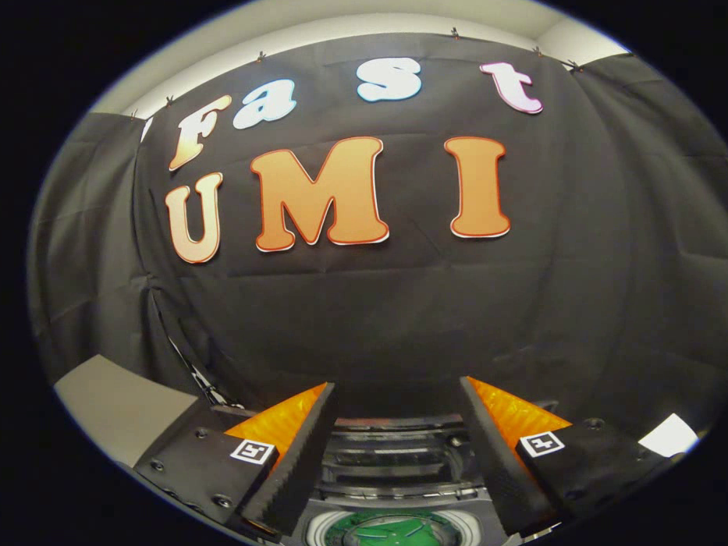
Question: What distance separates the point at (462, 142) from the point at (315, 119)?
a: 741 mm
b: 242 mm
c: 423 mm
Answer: c

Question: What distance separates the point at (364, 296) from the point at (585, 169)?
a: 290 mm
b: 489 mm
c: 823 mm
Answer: c

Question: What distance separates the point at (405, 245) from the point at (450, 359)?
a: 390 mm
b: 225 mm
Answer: a

